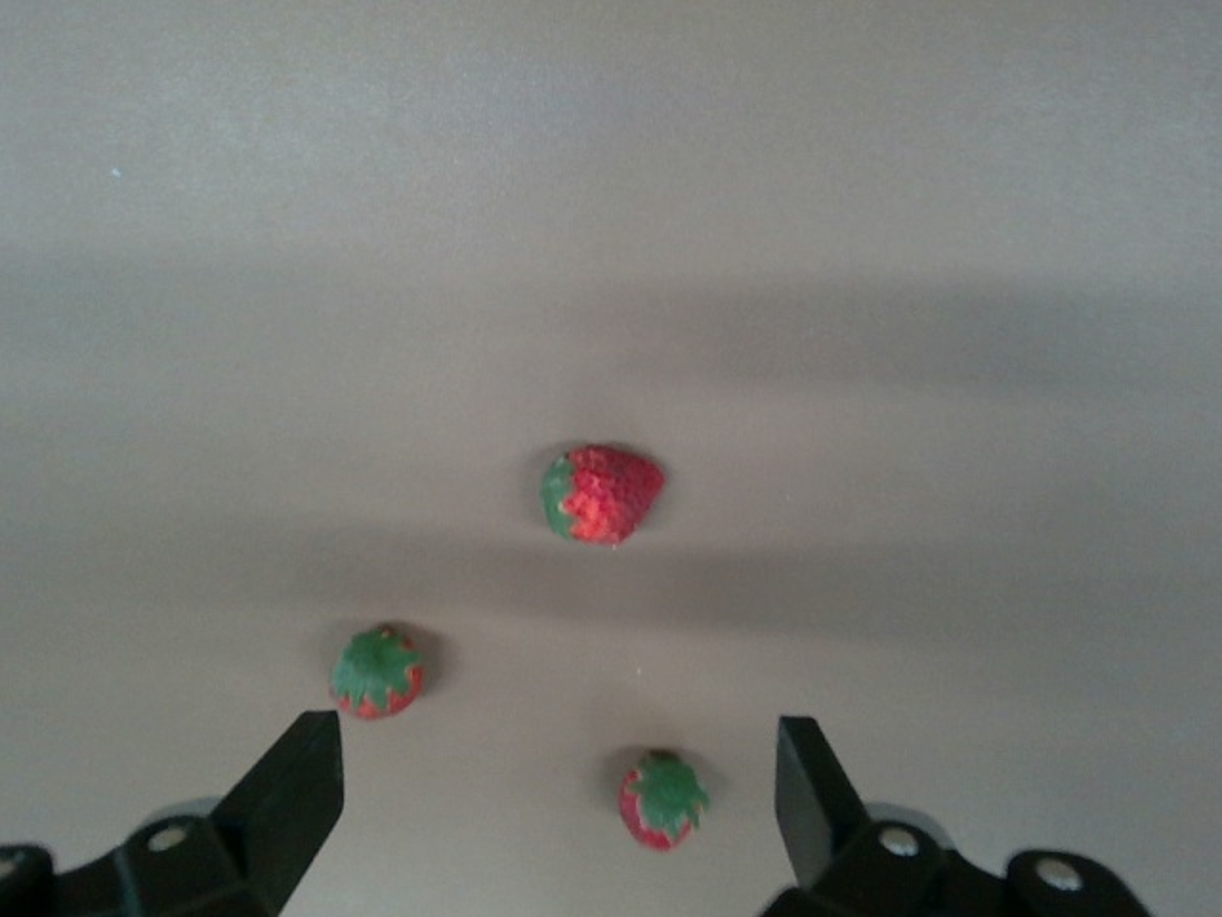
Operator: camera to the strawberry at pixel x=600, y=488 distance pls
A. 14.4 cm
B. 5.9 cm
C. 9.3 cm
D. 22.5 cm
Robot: D. 22.5 cm
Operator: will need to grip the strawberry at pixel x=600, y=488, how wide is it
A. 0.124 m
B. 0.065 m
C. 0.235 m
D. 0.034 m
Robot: D. 0.034 m
